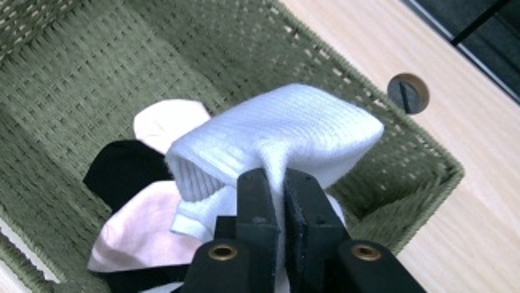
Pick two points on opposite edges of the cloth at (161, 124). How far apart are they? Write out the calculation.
Real span ≈ 6.4 cm
Edge pixels: (142, 140), (192, 101)
Span in pixels = √((192 − 142)² + (140 − 101)²) = 63 px
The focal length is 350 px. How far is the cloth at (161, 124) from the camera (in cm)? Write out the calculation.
Depth = focal length × real span / span in pixels = 350 × 6.4 / 63 = 35.6 cm
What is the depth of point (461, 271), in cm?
35.7
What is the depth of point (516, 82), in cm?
113.4
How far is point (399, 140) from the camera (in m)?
0.271
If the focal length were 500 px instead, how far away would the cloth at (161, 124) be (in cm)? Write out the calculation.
Depth = focal length × real span / span in pixels = 500 × 6.4 / 63 = 50.8 cm
